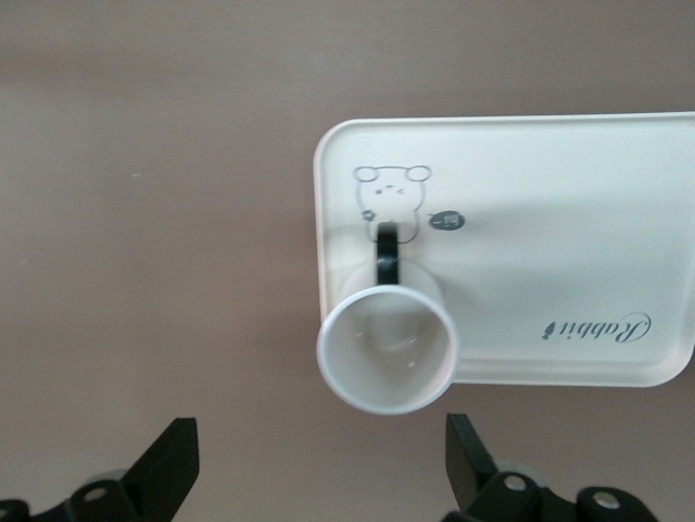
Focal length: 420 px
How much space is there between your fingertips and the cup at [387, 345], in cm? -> 20.9
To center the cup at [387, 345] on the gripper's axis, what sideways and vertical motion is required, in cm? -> 4.2 to the right and 2.5 down
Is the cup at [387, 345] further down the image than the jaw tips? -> no
